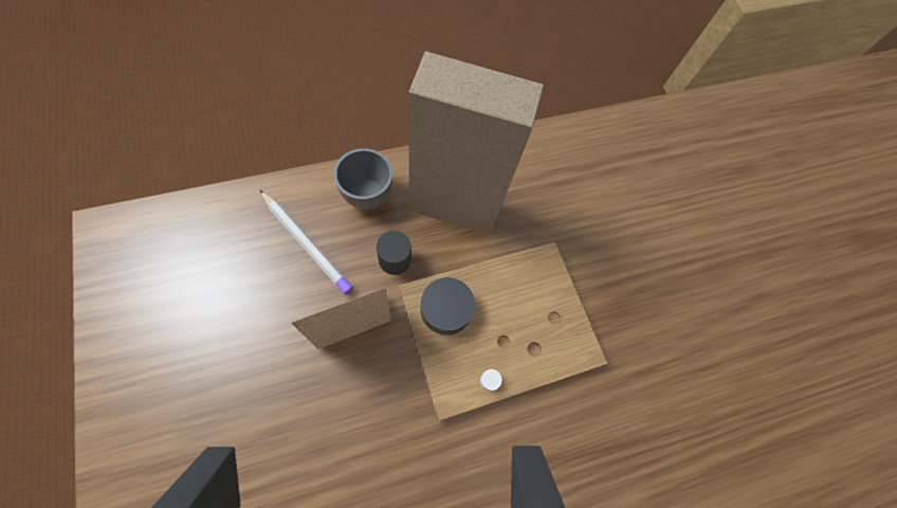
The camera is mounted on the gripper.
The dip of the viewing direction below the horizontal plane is 68 degrees.
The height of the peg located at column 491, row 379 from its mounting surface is 0.9 centimeters.
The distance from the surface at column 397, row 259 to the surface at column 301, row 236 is 8.7 centimeters.
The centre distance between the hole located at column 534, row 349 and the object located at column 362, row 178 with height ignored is 19.7 centimeters.
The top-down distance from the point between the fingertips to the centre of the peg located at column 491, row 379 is 8.5 centimeters.
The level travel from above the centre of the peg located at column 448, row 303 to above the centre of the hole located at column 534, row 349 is 7.7 centimeters.
